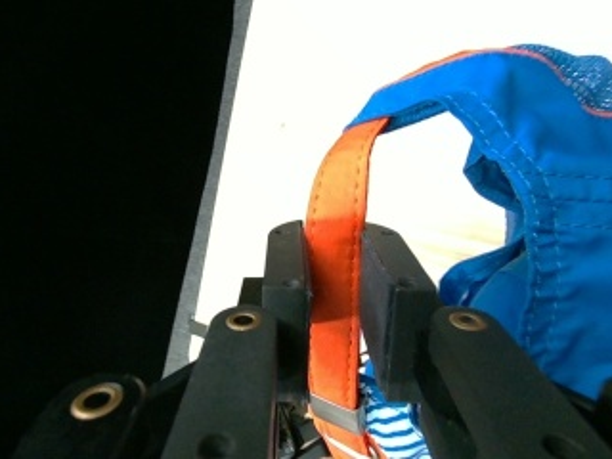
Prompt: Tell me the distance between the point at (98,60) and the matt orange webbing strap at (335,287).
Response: It's about 120.1 cm.

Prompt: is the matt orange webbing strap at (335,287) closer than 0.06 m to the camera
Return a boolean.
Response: False

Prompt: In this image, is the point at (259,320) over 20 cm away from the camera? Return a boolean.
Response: False

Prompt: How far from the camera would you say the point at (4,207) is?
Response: Close to 98.6 cm.

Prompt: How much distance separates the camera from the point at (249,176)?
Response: It's about 58.2 cm away.

